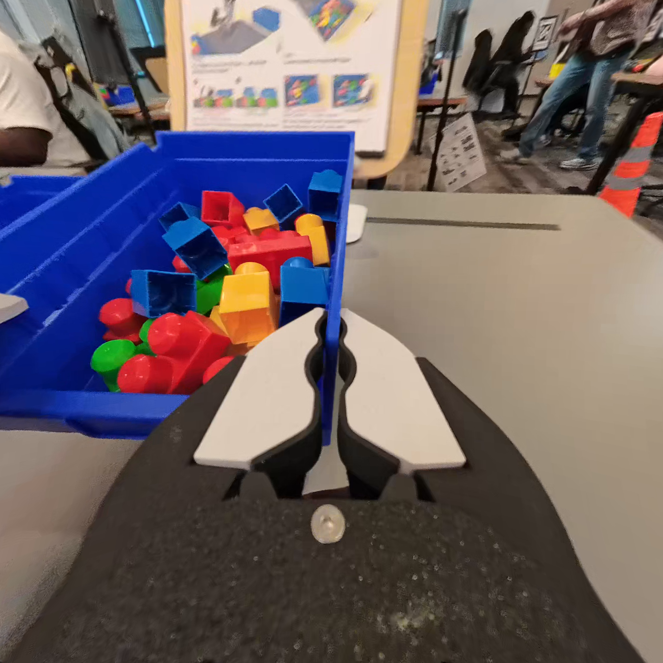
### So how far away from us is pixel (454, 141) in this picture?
The depth of pixel (454, 141) is 1.98 metres.

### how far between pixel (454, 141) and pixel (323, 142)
As the crow flies, pixel (454, 141) to pixel (323, 142) is 2.23 metres.

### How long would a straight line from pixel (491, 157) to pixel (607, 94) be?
Pixel (607, 94) lies at a distance from pixel (491, 157) of about 1.01 metres.

